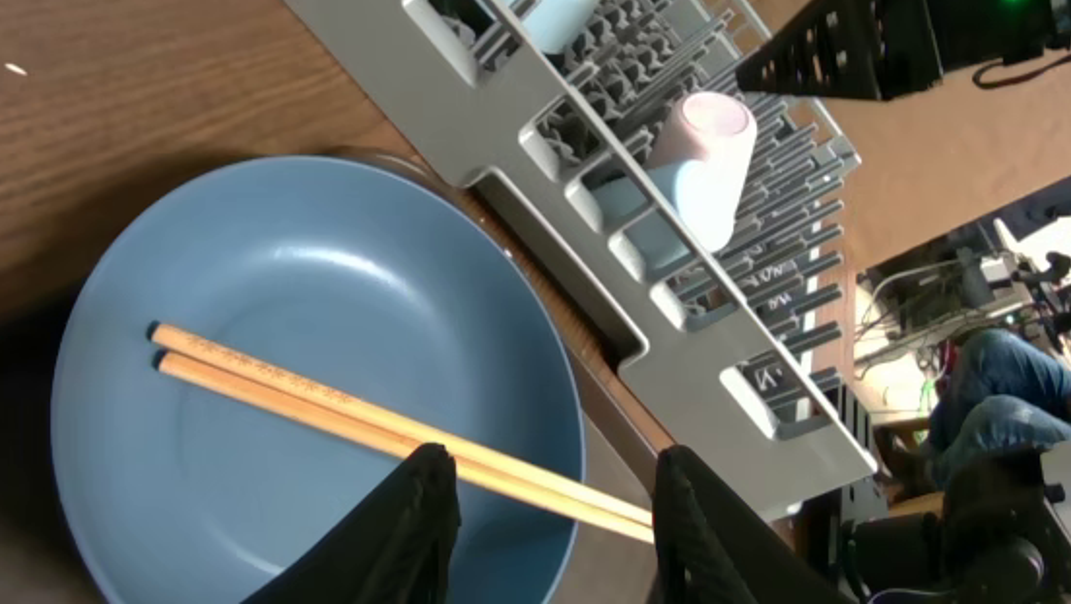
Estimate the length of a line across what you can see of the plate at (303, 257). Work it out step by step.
Real span ≈ 19.3 cm
Edge pixels: (52, 448), (524, 280)
Span in the image = sqrt((524 - 52)^2 + (448 - 280)^2) = 501 px
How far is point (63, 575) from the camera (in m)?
0.185
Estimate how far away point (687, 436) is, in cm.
41.8
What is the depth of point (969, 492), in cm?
40.6
